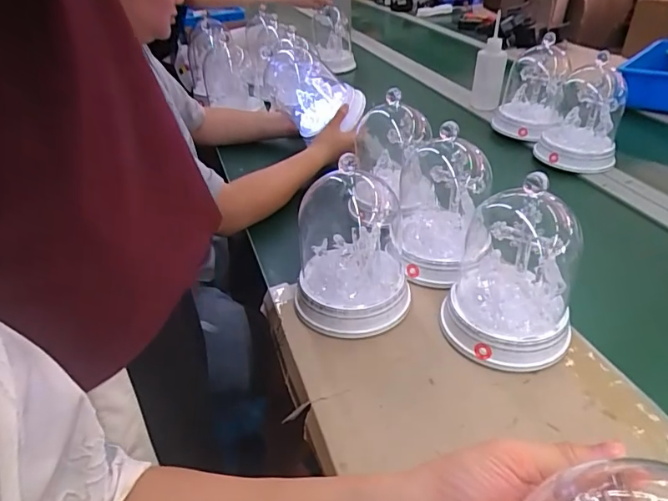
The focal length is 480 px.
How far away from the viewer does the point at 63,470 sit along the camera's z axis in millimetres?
291

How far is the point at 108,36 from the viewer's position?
378mm

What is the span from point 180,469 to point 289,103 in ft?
3.03

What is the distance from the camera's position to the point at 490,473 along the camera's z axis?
0.25 m

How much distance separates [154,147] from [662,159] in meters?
1.12

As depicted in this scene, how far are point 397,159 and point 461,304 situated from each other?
13.23 inches

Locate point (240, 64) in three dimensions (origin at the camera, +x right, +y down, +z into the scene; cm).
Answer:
(-22.5, -45.2, 118.5)

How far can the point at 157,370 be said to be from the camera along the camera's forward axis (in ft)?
1.38

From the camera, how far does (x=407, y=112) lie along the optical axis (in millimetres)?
754

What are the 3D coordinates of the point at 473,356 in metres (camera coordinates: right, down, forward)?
(0.161, 0.122, 0.553)

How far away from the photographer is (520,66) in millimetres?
1052

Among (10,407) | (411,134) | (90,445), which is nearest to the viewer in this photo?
(10,407)

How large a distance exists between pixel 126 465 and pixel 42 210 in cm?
18.8

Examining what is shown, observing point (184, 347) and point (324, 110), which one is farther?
point (324, 110)

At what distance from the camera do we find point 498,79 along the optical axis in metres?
1.23

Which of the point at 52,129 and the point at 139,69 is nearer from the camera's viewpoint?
the point at 52,129

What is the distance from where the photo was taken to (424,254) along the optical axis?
2.187ft

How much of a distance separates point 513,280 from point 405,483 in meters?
0.38

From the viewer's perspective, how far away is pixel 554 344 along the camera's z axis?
1.758 feet

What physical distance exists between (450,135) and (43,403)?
0.51 metres

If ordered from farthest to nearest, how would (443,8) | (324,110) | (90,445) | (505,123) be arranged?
(443,8) → (505,123) → (324,110) → (90,445)

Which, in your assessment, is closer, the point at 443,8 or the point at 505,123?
the point at 505,123

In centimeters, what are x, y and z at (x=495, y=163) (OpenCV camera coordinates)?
(37.6, -20.3, 111.0)
